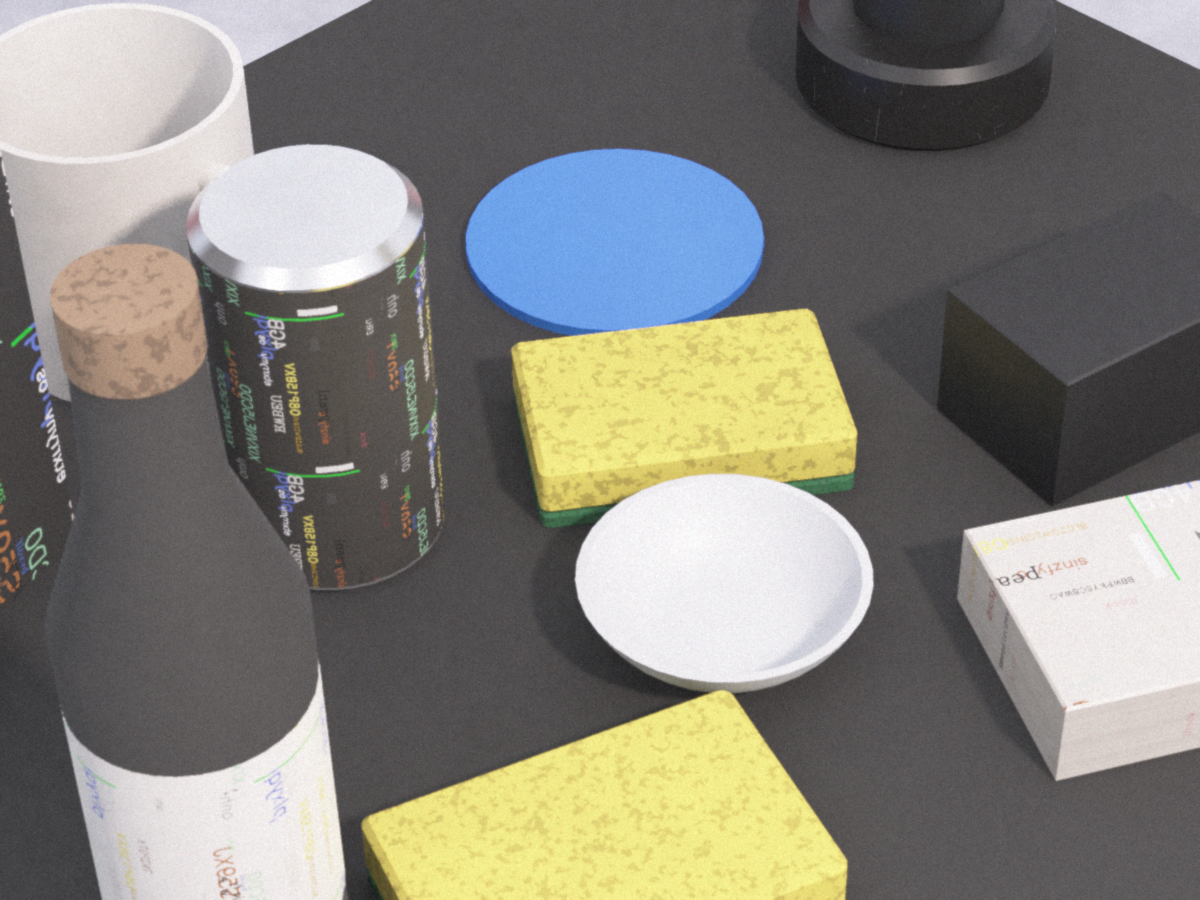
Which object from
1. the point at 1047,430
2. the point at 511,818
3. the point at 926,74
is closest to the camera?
the point at 511,818

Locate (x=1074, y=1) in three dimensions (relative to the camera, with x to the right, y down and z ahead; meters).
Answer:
(0.435, -0.411, 2.506)

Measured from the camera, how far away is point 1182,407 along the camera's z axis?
852 mm

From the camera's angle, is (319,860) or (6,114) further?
(6,114)

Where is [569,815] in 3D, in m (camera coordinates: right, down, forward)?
(-0.008, 0.096, 0.721)

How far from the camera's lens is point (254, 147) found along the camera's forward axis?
3.256 feet

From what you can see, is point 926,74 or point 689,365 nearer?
point 689,365

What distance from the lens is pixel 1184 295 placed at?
0.84 metres

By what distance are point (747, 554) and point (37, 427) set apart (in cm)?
21.3

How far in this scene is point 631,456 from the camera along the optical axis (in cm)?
82.7

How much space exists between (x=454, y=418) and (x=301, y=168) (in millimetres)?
131

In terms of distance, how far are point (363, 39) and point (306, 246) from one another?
1.029ft

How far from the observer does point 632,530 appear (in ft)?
2.67

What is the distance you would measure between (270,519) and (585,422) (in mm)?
104

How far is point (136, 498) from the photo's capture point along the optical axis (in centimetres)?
57.6

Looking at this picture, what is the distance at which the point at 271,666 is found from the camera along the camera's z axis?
606 millimetres

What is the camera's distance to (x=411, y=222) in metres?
0.76

